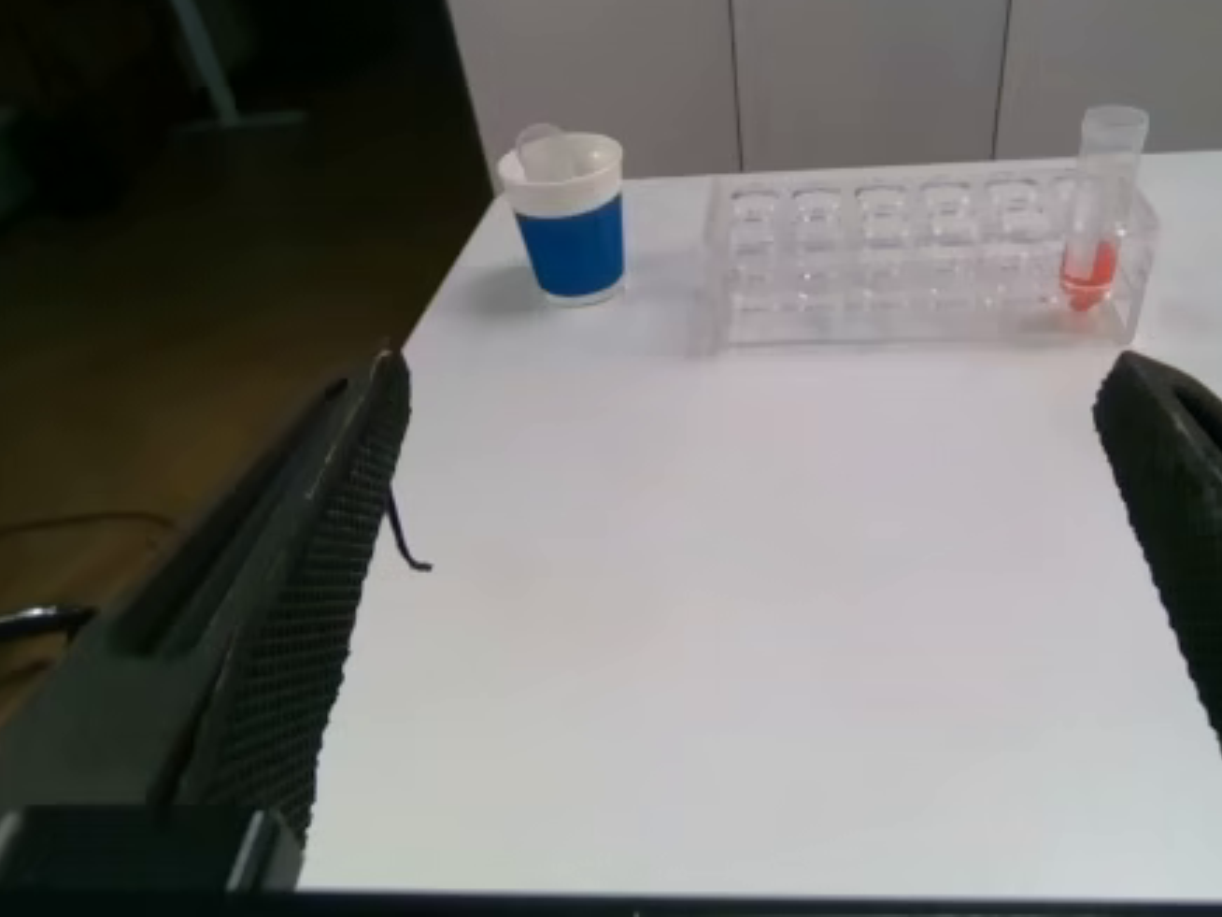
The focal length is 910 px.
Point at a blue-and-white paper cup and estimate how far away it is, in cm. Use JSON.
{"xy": [567, 211], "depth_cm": 54.5}
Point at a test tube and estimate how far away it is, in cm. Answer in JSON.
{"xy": [1116, 127], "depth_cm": 44.6}
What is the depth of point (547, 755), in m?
0.347
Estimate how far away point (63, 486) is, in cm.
176.7
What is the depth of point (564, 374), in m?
0.537
